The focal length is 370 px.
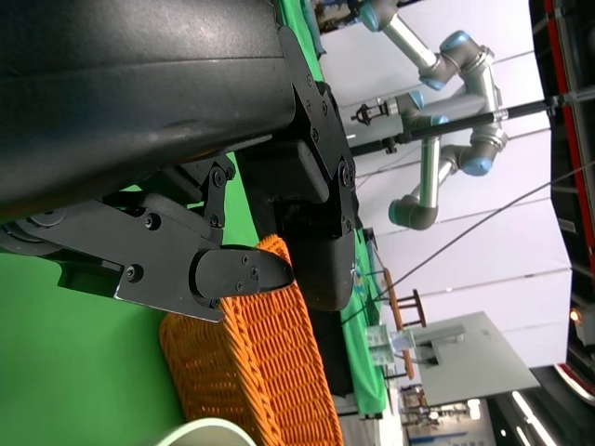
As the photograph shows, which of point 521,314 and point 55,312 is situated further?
point 521,314

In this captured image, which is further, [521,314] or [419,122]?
[521,314]

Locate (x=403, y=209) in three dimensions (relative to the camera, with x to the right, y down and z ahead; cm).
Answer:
(41.6, -6.0, 153.3)

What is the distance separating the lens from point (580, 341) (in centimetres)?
353.0

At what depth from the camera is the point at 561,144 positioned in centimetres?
309.0

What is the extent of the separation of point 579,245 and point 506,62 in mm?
2625

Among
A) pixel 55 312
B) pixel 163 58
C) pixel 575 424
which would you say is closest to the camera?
pixel 163 58

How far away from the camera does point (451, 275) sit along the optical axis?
73.36 inches

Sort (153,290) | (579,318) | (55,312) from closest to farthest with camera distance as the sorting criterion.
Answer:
(153,290)
(55,312)
(579,318)

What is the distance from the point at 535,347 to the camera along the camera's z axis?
1941 mm

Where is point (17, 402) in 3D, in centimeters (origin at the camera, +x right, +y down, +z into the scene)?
(-14.8, 9.2, 18.6)

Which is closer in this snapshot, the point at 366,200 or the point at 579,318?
the point at 366,200

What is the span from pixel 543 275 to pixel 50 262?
2.050m

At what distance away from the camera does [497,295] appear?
1.843 meters

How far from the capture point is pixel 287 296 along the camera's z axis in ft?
1.464

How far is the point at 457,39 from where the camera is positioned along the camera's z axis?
140.7cm

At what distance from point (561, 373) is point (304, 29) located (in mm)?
4501

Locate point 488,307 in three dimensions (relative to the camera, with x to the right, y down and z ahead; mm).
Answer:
(954, 430, 1873)

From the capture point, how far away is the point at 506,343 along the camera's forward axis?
1.283 meters

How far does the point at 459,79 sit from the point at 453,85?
3.7cm

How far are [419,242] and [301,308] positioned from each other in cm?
154.8

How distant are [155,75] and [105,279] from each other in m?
0.050

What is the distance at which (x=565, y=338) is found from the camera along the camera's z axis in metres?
1.901
